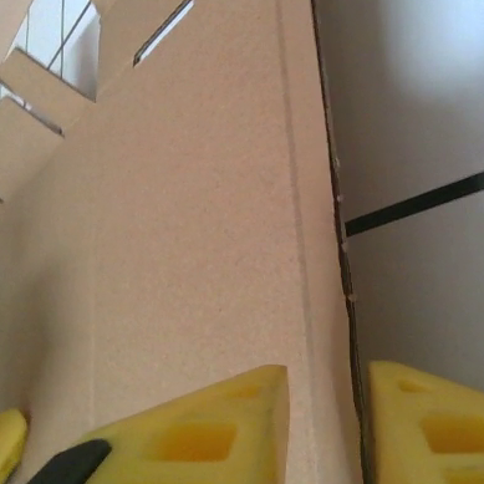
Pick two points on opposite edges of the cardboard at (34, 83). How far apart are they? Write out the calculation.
True size ≈ 5.6 cm
Edges: (5, 61), (79, 118)
Apparent size = √((79 − 5)² + (118 − 61)²) = 93 px
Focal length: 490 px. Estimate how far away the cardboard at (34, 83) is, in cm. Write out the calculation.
Depth = focal length × true size / apparent size = 490 × 5.6 / 93 = 29.5 cm
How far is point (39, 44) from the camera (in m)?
0.402
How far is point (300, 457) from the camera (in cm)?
13.0
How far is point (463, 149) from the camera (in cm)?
10.6
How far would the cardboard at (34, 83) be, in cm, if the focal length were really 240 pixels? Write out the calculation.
Depth = focal length × true size / apparent size = 240 × 5.6 / 93 = 14.5 cm
